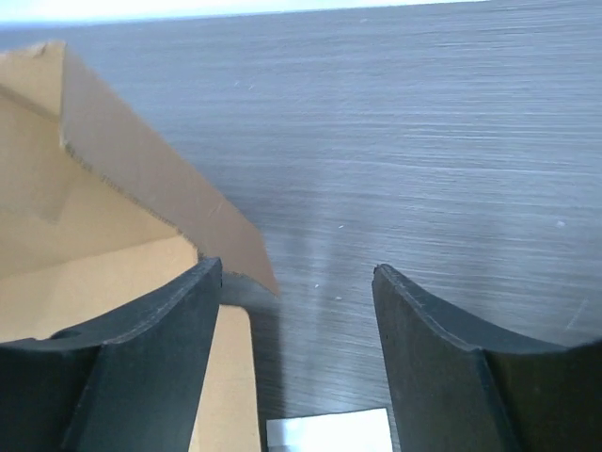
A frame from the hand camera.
- the depth at the surface at [235, 432]? Give it in m. No need to be exact. Number only.
= 0.24
- Estimate depth: the surface at [89, 312]. Give it in m. No need to be exact. Number only.
= 0.34
- Which sits closer to the camera, the surface at [406, 137] or the surface at [385, 398], in this frame?
= surface at [385, 398]
- depth from camera for the surface at [172, 104]
Give it in m. No need to be exact. Number only.
= 0.44
- For the log: distance between the surface at [235, 432] and the surface at [172, 104]? Give it in m. No need to be exact. Number only.
= 0.36
- From where this photo was taken, how far away is the surface at [476, 299]? Give it in m. No need to be exact. Number only.
= 0.29
